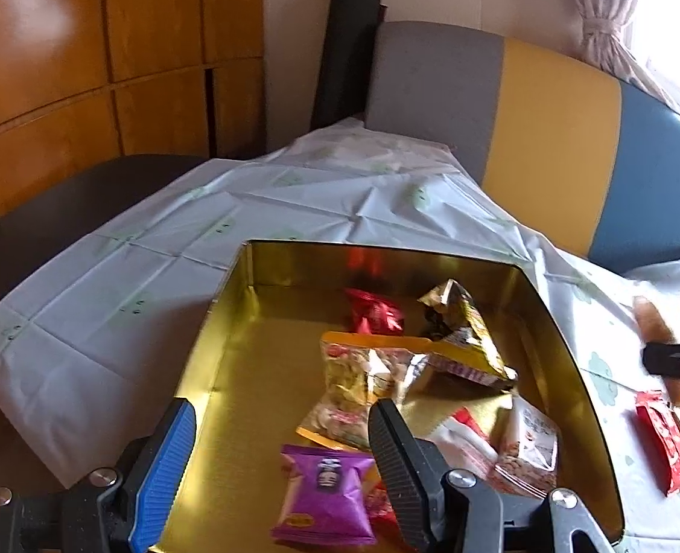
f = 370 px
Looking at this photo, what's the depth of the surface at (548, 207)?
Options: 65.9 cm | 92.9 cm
92.9 cm
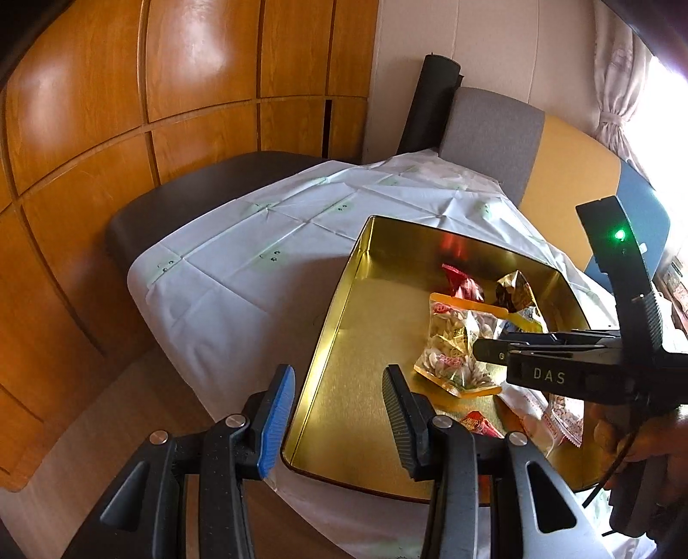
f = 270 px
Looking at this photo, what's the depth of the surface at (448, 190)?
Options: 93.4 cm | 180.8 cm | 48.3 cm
48.3 cm
